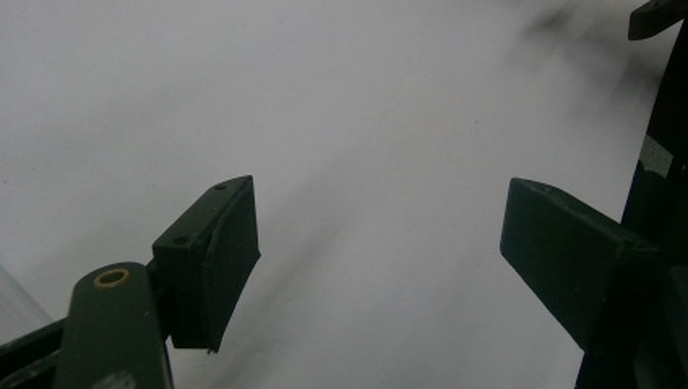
The camera sees the spot at 13,161 at a depth of 14.4 centimetres.
The z-distance from the camera to the spot at 323,213 is 17.2 centimetres.
The spot at 41,149 appears at a camera distance of 14.9 centimetres.
